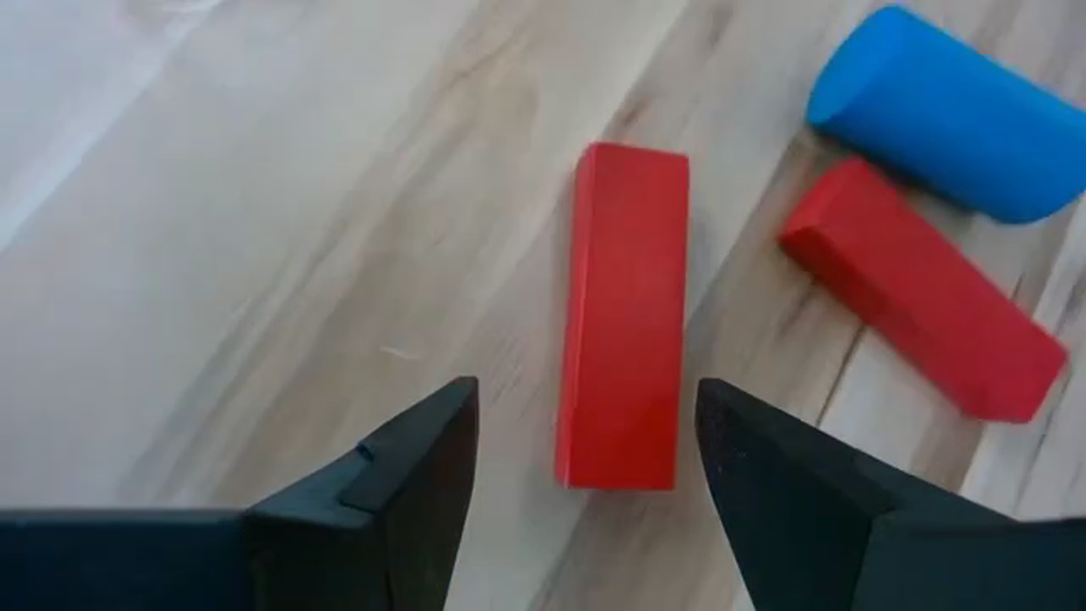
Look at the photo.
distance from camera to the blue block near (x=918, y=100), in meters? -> Estimated at 0.130 m.
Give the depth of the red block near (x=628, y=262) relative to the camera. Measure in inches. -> 4.8 in from the camera.
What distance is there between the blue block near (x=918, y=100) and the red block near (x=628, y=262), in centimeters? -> 8.2 cm
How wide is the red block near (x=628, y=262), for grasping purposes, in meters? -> Maybe 0.025 m.
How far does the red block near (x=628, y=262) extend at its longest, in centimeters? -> 7.5 cm.
